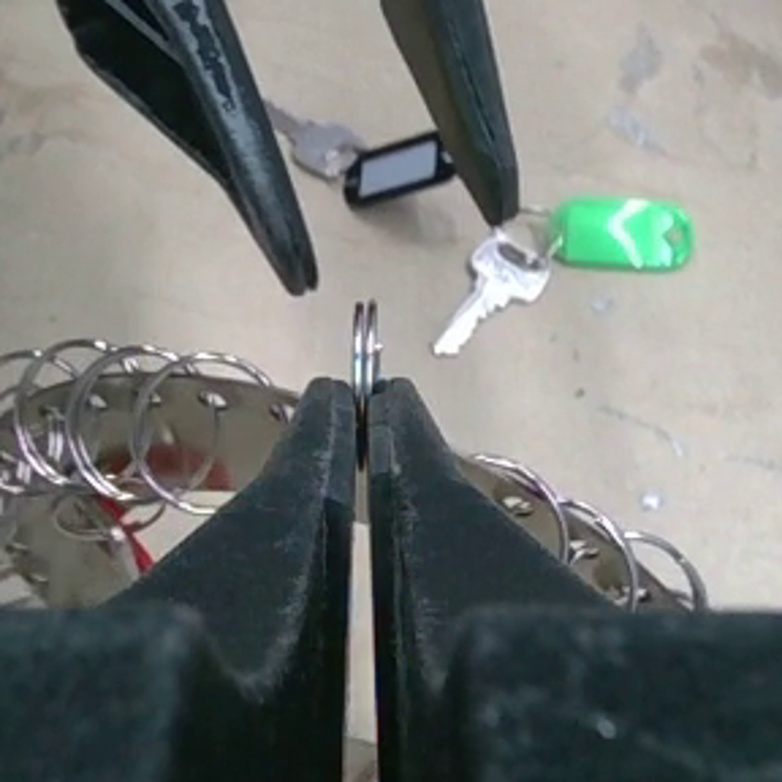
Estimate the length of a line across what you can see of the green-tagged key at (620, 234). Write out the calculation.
True size ~ 4.8 cm
Edges: (549, 234), (693, 234)
Size in pixels = 693 - 549 = 144 px
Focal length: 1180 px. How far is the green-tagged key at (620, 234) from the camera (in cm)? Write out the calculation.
Distance from the camera = focal length * true size / size in pixels = 1180 * 4.8 / 144 = 39.3 cm
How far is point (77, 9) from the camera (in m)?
0.207
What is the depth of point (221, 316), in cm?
36.1
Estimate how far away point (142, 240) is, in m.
0.378
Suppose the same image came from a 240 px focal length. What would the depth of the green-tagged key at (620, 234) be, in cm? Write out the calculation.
Distance from the camera = focal length * true size / size in pixels = 240 * 4.8 / 144 = 8.0 cm
